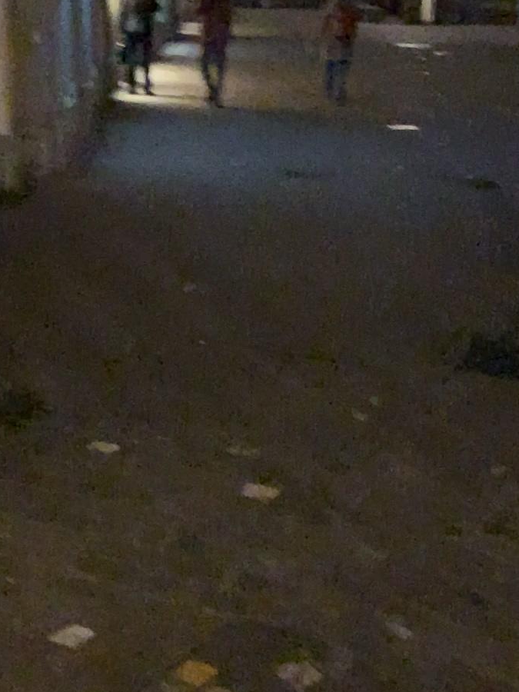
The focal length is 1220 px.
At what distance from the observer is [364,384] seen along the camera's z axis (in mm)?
4797

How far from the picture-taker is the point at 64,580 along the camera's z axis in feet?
9.67

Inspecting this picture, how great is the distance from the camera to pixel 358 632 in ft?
8.98

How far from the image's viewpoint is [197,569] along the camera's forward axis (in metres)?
3.05

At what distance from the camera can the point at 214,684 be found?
8.13 ft

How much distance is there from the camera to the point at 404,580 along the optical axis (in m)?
3.02

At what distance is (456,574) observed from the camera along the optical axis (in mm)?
3064
